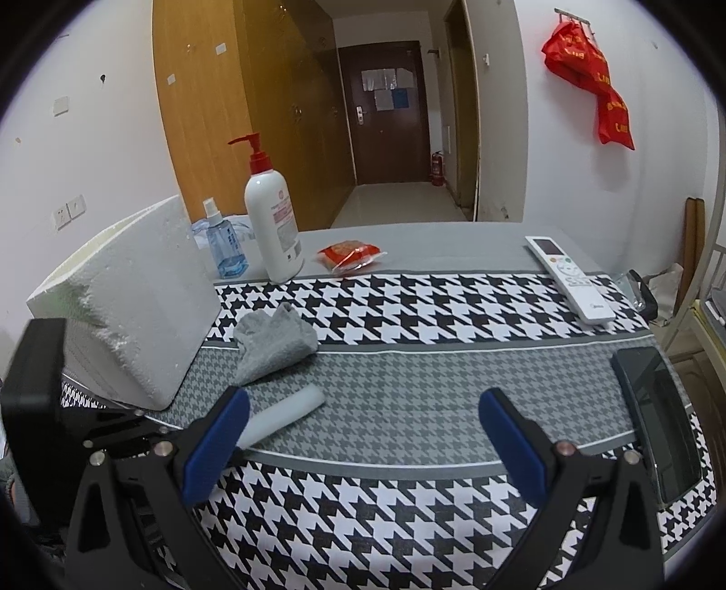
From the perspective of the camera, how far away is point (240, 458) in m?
0.176

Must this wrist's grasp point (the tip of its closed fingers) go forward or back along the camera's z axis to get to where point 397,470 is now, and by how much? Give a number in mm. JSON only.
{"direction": "forward", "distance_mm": 32}

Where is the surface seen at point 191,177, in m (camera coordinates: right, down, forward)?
(-0.990, -0.758, 1.244)

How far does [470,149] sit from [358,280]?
8.293ft

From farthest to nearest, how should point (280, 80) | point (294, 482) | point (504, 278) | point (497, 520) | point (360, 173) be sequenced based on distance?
point (360, 173), point (280, 80), point (504, 278), point (294, 482), point (497, 520)

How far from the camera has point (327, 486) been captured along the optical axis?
0.515ft

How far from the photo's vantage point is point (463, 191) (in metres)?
2.456

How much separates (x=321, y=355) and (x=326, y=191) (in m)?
2.358

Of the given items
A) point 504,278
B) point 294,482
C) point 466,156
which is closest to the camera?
point 294,482

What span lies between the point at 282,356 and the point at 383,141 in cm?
372.5

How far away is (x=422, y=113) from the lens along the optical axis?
9.375 feet

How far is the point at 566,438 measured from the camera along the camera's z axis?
149 mm

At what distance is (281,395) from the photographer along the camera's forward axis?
0.727 feet

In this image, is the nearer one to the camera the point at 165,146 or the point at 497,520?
the point at 497,520

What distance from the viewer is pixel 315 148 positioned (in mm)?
1991

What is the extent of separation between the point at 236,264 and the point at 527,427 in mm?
421

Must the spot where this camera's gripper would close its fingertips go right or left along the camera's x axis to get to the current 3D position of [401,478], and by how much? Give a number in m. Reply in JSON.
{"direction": "right", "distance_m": 0.024}

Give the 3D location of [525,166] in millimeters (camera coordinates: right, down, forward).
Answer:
(722, -634, 964)

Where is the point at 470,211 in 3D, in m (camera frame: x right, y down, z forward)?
(1.015, -0.919, 2.384)

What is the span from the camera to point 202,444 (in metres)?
0.069

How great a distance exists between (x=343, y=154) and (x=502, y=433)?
3.437 meters

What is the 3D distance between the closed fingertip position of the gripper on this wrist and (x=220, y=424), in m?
0.070

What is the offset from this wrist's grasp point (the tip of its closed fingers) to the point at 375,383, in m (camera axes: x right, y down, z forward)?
(0.008, 0.024, 0.091)

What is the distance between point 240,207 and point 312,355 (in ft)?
4.625

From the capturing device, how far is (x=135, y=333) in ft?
0.595

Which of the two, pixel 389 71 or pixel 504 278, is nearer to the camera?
pixel 504 278

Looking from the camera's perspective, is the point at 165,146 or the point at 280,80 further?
the point at 280,80
